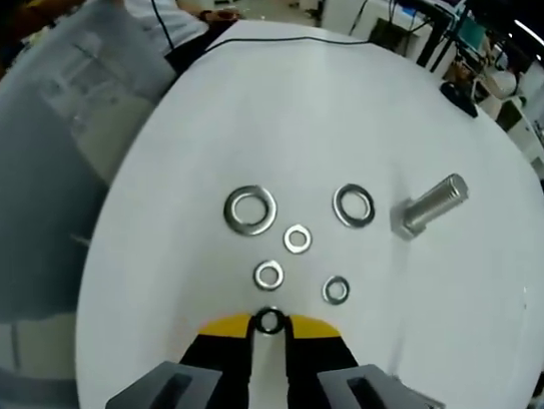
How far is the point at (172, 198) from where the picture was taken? 14.5 cm, roughly.
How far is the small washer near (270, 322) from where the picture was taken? 11.6 cm, roughly.
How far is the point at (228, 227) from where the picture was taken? 13.9 cm, roughly.
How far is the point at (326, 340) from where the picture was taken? 7.9 cm, roughly.
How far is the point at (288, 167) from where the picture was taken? 16.0 cm, roughly.
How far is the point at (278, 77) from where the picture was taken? 21.2 cm, roughly.
